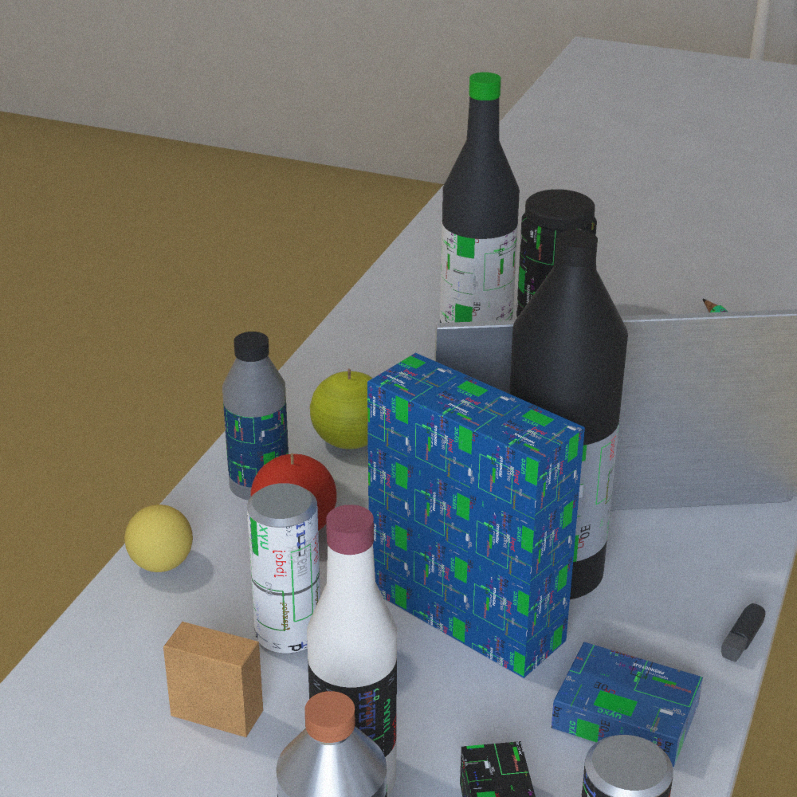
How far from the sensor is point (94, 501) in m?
2.65

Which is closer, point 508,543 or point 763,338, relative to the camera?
point 508,543

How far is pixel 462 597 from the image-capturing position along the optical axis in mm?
1142

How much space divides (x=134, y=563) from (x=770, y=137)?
119.8 centimetres

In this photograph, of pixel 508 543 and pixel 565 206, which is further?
pixel 565 206

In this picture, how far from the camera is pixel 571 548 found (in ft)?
3.66

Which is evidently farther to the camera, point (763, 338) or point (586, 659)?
point (763, 338)

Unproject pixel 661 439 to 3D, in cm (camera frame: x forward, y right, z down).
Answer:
(126.4, 22.7, 3.5)

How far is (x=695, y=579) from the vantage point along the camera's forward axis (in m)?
1.24

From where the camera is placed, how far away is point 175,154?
3.98 m

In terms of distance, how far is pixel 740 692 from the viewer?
3.685ft

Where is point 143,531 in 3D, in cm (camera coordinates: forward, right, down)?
(120.9, -21.1, 11.0)

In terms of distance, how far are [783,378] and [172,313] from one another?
7.127 ft

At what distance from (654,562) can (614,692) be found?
0.653 feet

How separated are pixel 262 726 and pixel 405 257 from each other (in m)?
0.77

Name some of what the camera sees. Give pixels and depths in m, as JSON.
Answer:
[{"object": "box", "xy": [626, 699], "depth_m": 1.075}]

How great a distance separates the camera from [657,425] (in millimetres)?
1253

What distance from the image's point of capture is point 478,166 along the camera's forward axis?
55.67 inches
